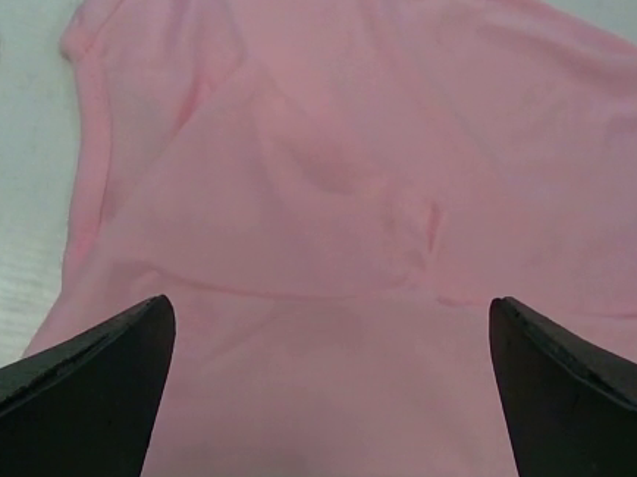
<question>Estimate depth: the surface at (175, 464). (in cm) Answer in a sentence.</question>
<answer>Measured from the camera, the surface at (175, 464) is 26.5 cm away.</answer>
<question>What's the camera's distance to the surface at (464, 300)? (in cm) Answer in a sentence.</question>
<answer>The range from the camera to the surface at (464, 300) is 33.4 cm.</answer>
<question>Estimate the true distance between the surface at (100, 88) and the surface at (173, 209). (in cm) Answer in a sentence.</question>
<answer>A straight line from the surface at (100, 88) to the surface at (173, 209) would be 7.0 cm long.</answer>
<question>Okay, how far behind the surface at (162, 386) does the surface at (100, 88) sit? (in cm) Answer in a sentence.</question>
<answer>Relative to the camera, the surface at (100, 88) is deeper than the surface at (162, 386) by 14.7 cm.</answer>
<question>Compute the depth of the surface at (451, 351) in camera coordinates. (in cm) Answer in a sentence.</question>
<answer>The surface at (451, 351) lies at roughly 32.4 cm from the camera.</answer>
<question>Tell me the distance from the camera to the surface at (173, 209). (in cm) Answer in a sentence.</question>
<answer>The distance from the camera to the surface at (173, 209) comes out to 29.0 cm.</answer>
